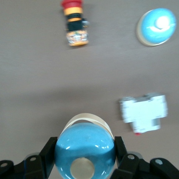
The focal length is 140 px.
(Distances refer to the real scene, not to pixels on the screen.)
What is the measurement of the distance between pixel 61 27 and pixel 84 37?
0.194ft

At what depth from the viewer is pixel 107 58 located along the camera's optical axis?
29.0 centimetres

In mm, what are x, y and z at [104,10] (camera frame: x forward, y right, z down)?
(275, 28, -152)

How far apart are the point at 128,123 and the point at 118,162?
19.5 cm

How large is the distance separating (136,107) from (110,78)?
7.8cm

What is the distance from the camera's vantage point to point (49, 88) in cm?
30.8

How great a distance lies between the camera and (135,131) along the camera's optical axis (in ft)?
0.91

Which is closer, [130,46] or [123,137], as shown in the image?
[130,46]

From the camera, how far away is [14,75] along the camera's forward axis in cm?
30.8

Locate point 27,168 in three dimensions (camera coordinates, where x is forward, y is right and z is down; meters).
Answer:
(0.102, -0.044, 0.055)

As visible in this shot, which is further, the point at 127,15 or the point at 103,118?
the point at 103,118

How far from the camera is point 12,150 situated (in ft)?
1.11

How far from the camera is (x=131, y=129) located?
1.021 ft

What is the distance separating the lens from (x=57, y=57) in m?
0.30

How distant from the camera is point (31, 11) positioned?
28.4 cm

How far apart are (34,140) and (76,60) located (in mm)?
206

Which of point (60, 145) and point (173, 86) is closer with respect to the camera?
point (60, 145)
